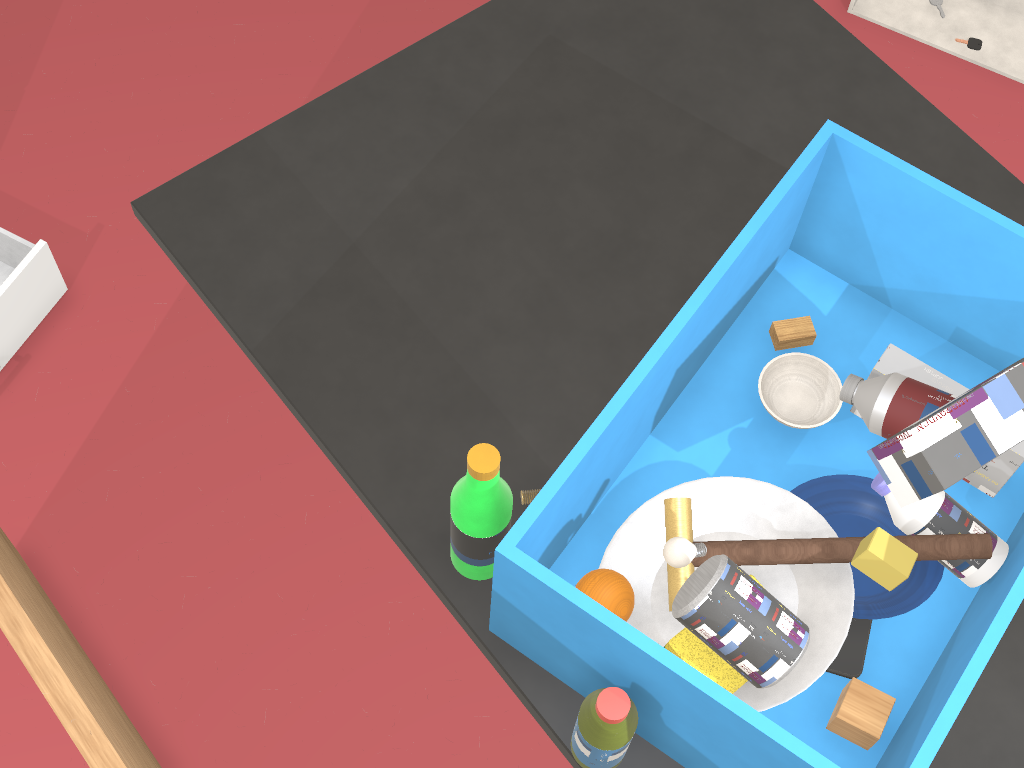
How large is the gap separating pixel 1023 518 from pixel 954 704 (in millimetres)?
358

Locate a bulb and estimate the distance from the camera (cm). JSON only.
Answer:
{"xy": [682, 551], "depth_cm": 133.8}

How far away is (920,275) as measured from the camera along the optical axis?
1.553 m

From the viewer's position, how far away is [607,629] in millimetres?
1210

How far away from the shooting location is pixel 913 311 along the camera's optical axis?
1.606m

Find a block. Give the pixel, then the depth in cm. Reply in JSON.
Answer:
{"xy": [884, 559], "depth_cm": 132.5}

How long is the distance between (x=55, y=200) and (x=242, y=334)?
1.004 meters

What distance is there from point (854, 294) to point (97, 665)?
1193 millimetres

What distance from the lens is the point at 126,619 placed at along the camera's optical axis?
2.072m

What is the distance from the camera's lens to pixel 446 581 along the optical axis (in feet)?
4.757

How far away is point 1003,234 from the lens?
142.8 centimetres

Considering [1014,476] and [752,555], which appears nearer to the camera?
[752,555]

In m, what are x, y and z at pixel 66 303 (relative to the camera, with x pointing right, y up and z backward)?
(-0.737, 0.133, -2.324)

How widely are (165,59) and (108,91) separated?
4.79 inches

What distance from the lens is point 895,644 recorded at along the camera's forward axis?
1.433 m

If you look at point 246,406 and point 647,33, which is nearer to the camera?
point 647,33

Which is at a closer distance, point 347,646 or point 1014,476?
point 1014,476

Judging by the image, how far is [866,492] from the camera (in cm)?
149.3

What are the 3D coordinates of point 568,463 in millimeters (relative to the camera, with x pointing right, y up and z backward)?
(51, -72, -1276)
